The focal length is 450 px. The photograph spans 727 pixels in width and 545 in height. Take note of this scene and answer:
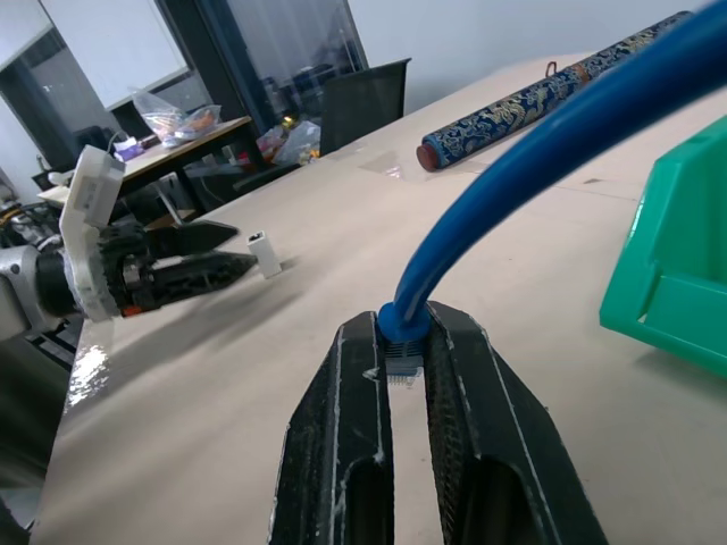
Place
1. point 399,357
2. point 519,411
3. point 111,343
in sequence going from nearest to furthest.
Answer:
point 519,411, point 399,357, point 111,343

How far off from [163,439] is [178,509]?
0.180 ft

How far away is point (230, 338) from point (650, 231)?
9.69 inches

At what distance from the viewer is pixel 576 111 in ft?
0.146

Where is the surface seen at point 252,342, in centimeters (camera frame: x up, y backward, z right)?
(-4.5, -28.8, -6.7)

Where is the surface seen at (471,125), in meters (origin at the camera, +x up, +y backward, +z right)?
(0.146, -0.445, 0.114)

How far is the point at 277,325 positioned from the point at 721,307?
9.08 inches

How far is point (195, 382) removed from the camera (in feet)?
0.894

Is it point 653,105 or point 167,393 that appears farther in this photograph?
point 167,393

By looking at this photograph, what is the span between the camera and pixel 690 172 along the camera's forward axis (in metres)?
0.149

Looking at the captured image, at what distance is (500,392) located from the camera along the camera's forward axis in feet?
0.216

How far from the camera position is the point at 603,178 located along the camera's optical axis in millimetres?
303

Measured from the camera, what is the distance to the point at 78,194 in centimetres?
27.5

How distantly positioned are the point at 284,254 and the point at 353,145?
1.094 feet

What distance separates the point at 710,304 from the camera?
13.2 cm

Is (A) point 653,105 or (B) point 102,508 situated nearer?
(A) point 653,105

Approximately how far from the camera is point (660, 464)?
0.436 feet

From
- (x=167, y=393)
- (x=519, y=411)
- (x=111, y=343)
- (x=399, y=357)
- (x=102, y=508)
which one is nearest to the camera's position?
(x=519, y=411)

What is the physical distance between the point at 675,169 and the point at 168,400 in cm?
27.3

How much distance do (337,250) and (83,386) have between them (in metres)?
0.212

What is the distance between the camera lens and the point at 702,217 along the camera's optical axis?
154 mm

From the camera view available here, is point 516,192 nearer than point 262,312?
Yes

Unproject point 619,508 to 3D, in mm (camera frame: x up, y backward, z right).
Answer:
(-68, -127, 75)
